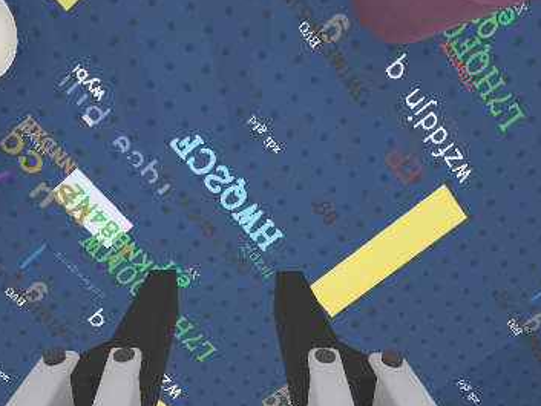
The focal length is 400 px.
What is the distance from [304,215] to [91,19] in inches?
5.14

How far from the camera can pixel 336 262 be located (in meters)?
0.210

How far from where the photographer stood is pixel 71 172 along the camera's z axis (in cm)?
18.4

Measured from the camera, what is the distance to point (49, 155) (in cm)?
18.1

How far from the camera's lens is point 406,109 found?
0.647 ft

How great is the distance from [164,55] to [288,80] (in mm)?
57

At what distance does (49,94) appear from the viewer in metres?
0.176

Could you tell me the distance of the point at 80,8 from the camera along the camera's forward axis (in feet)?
0.562

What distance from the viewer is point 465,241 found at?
215 millimetres

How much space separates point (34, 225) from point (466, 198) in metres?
0.217

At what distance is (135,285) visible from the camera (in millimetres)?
199

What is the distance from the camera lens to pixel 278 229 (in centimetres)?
20.2

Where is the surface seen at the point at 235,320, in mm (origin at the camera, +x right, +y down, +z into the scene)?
(-19, 65, 210)

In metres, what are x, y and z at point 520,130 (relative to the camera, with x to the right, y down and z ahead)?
(0.119, -0.034, 0.206)

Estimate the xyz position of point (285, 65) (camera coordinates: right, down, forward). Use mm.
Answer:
(6, -61, 186)
